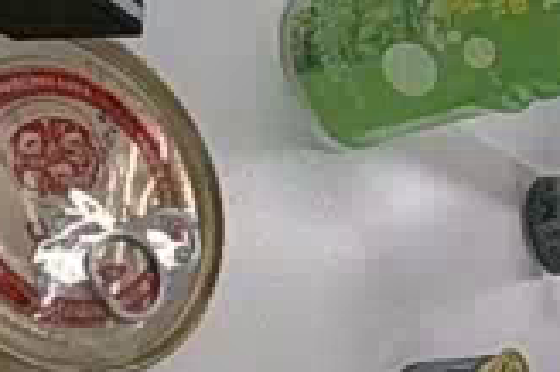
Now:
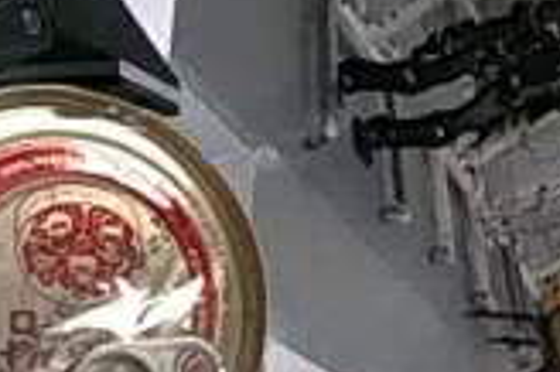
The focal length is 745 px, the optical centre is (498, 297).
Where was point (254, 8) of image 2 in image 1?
out of view
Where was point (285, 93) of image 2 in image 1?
out of view
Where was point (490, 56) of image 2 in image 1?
out of view
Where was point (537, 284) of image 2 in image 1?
out of view
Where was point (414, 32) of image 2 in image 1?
out of view
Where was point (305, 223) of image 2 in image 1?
out of view
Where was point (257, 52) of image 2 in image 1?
out of view
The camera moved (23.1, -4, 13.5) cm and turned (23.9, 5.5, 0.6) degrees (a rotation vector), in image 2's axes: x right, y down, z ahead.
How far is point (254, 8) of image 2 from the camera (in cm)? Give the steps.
Match in image 1: out of view, so can't triangulate
Depth by eye: about 270.9 cm
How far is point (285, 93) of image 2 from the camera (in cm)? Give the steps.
Match in image 1: out of view, so can't triangulate
Depth by eye: about 276.2 cm
